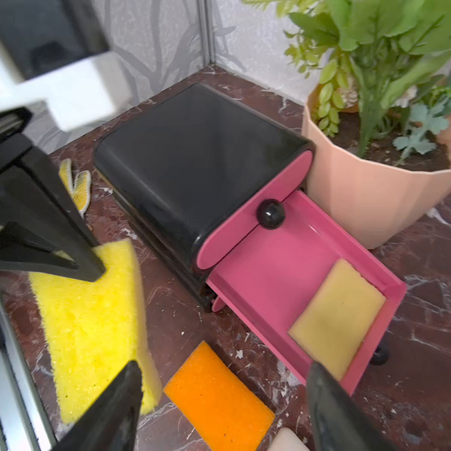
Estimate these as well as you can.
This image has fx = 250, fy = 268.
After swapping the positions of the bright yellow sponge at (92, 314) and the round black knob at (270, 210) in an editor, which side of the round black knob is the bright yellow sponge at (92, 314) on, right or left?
Right.
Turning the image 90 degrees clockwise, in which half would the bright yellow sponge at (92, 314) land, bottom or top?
Top.
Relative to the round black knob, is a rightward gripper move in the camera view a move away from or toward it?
Toward.
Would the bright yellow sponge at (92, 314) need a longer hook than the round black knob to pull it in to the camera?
No.
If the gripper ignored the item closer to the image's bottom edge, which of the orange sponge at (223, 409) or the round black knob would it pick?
The round black knob.
